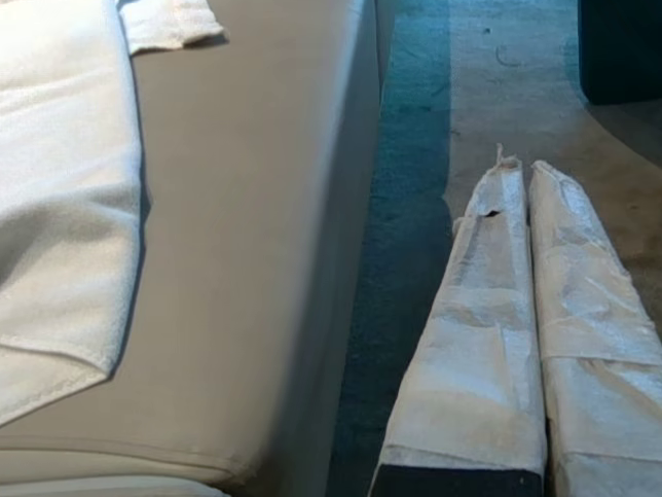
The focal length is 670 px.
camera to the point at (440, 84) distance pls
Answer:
Depth: 148.1 cm.
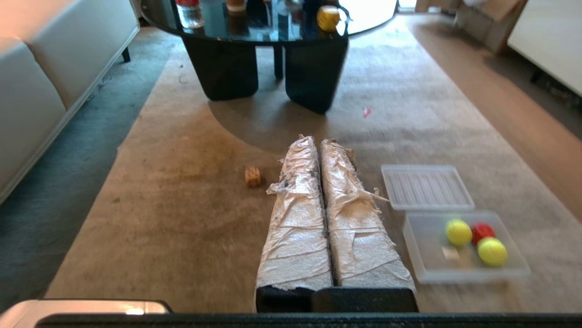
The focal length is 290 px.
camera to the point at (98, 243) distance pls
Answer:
Depth: 85.4 cm.
